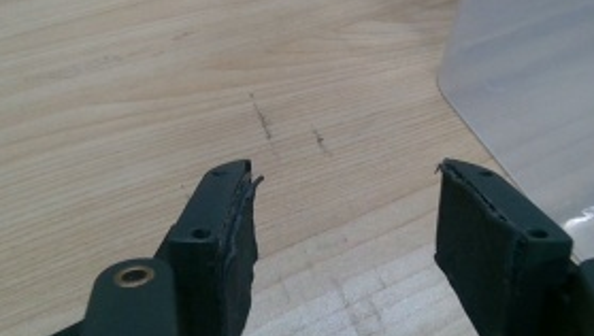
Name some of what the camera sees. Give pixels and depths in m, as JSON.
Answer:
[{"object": "table", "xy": [81, 75], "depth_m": 0.234}]

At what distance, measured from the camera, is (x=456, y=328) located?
16.6 cm

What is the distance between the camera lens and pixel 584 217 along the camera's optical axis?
18.2 centimetres

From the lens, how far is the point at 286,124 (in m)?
0.217

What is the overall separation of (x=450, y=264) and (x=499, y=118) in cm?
11.7

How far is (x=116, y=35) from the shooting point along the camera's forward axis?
9.84 inches

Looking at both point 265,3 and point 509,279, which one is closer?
point 509,279

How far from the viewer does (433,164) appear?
0.671ft

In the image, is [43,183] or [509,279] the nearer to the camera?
[509,279]

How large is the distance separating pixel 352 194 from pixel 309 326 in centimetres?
5.8

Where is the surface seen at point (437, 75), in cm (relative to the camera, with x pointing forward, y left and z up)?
(22.9, -7.0, 4.6)

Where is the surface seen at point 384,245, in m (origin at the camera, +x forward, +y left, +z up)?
(0.184, -0.035, -0.031)

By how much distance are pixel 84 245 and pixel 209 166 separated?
0.060 m

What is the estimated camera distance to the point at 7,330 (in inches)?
6.52

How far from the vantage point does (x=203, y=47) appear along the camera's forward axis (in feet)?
0.803

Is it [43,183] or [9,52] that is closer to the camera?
[43,183]

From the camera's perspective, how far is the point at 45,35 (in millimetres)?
250

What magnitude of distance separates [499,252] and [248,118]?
0.514ft
